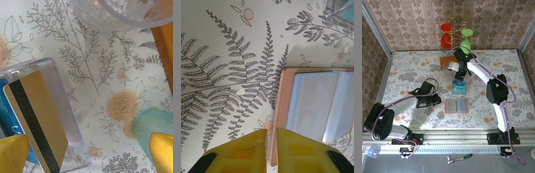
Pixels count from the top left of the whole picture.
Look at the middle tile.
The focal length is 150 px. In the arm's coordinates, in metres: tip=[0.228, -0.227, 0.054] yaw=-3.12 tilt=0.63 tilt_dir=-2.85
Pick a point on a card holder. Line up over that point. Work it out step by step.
Card holder: at (322, 103)
Going straight down, the gripper lands at: (243, 110)
Error right in the image ≈ 0.089 m
Error up in the image ≈ -0.014 m (measured parallel to the ground, though from here the point appears above the landing spot)
Image right, in the arm's axes = (cos(yaw), sin(yaw)) = (cos(-3.12), sin(-3.12)) = (-1.000, -0.022)
Image up, in the arm's axes = (-sin(yaw), cos(yaw)) = (0.022, -1.000)
Move = error right × image right + error up × image up = 0.089 × (-1.000, -0.022) + (-0.014) × (0.022, -1.000) = (-0.089, 0.012) m
Target = tip + move = (0.228, -0.227) + (-0.089, 0.012) = (0.139, -0.215) m
Distance to move = √((-0.089)² + 0.012²) = 0.090 m
Already lined up (within 0.02 m)? 0.090 ≥ 0.02, so no
